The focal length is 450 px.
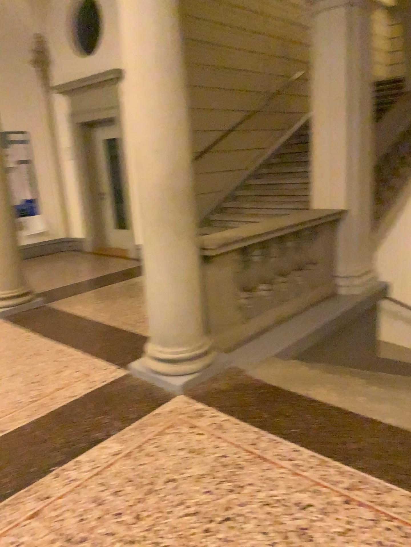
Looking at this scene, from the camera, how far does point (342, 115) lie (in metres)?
4.43

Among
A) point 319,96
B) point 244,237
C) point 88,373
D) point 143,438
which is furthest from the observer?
point 319,96

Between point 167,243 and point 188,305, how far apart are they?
0.52 m

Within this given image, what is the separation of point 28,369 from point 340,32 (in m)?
4.06

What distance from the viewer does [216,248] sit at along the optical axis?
342cm

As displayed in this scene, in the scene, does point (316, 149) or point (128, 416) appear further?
point (316, 149)

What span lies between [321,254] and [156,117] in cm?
261

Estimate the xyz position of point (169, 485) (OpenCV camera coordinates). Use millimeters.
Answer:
(-165, 1014, 2111)

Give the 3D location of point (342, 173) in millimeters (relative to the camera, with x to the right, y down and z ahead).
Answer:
(1382, -948, 4547)

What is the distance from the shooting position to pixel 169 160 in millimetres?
2811

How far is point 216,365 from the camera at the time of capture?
328 centimetres

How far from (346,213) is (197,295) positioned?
2166mm

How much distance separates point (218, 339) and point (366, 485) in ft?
5.34

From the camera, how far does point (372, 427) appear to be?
2457mm

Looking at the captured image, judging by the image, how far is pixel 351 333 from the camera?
4.93 metres

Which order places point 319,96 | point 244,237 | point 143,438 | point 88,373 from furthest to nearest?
point 319,96 → point 244,237 → point 88,373 → point 143,438

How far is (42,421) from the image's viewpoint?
271cm

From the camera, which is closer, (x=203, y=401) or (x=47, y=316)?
(x=203, y=401)

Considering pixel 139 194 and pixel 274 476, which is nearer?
pixel 274 476

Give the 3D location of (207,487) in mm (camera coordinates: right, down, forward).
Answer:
(14, 1009, 2080)

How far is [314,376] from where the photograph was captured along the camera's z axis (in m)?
3.01

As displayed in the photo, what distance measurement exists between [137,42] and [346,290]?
3.29 meters

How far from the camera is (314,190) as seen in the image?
4691 mm
